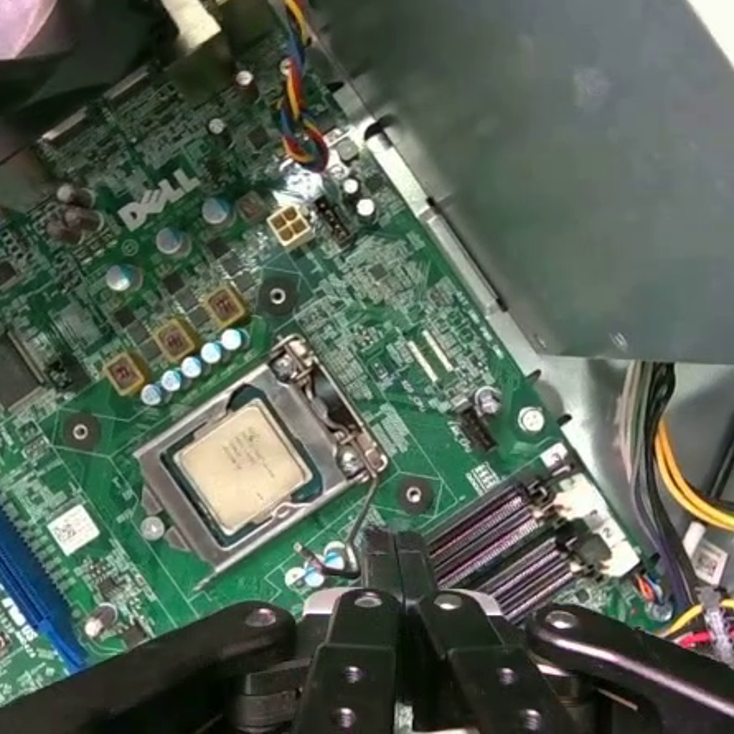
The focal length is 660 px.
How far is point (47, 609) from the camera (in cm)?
19.5
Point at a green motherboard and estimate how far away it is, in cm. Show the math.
Position in the image: (35, 342)
Endpoints: (2, 505), (411, 214)
Apparent size = √((411 - 2)² + (505 - 214)²) = 502 px
Physical size ≈ 15.9 cm
Depth = focal length × physical size / apparent size = 660 × 15.9 / 502 = 20.9 cm
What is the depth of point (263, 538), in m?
0.202
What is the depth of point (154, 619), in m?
0.206
